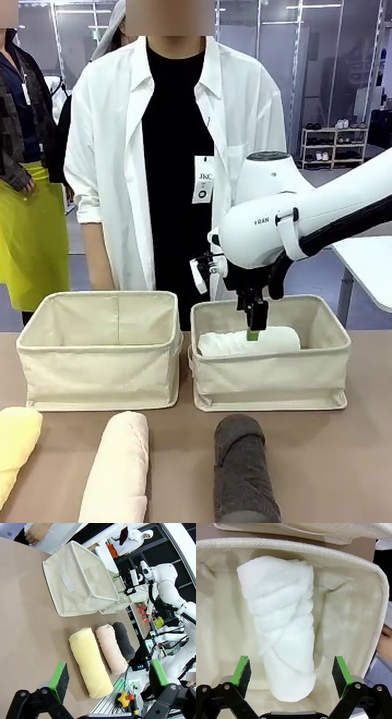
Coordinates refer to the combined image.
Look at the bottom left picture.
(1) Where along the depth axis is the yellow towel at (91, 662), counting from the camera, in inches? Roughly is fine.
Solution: It's about 17 inches away.
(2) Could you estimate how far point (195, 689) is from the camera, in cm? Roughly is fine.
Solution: Point (195, 689) sits about 8 centimeters away.
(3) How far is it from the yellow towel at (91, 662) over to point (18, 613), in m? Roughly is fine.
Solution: Best guess: 0.24 meters.
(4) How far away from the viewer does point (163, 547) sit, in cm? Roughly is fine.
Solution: The depth is 402 centimeters.
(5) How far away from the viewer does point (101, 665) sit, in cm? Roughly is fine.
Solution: Roughly 44 centimeters from the viewpoint.
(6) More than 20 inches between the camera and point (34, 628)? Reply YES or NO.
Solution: NO.
